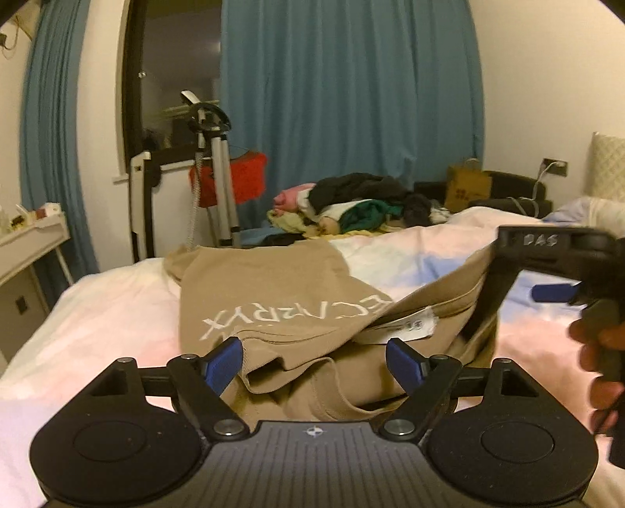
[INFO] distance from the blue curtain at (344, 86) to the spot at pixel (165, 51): 3.9 feet
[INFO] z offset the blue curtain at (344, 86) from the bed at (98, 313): 3.4 feet
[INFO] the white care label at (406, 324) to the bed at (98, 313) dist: 1.5 feet
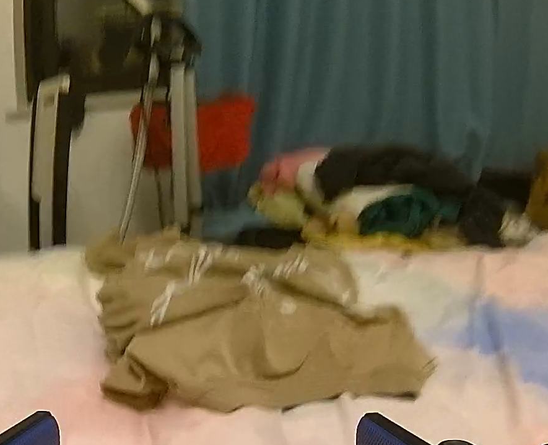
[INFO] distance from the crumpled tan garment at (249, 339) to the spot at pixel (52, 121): 3.3 feet
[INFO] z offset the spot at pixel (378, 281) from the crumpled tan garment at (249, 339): 0.7 feet
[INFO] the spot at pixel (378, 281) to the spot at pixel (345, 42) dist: 3.9 feet
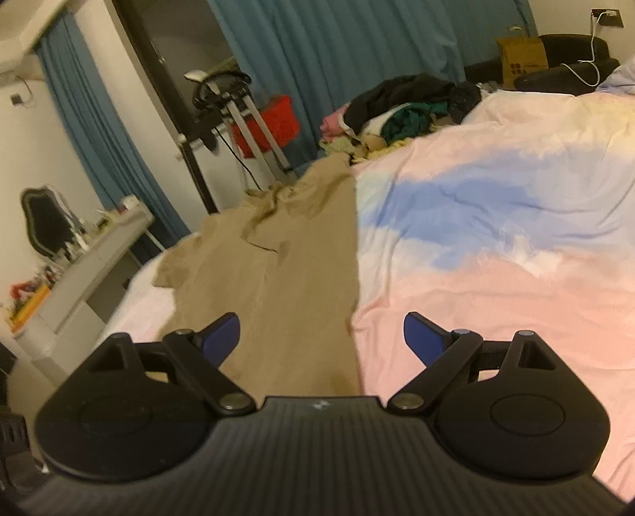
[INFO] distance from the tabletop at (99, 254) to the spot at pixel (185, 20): 5.1 feet
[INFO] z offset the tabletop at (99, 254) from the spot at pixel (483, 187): 2.9 feet
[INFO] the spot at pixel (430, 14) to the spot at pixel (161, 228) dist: 7.1 feet
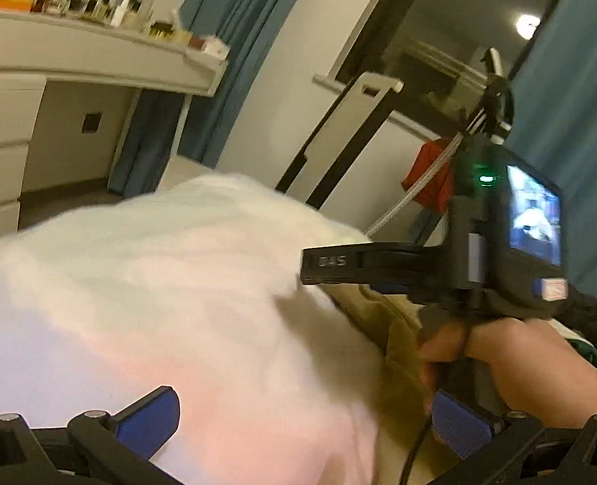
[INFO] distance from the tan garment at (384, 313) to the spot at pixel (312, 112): 4.7 feet
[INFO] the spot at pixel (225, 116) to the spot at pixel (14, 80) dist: 3.3 feet
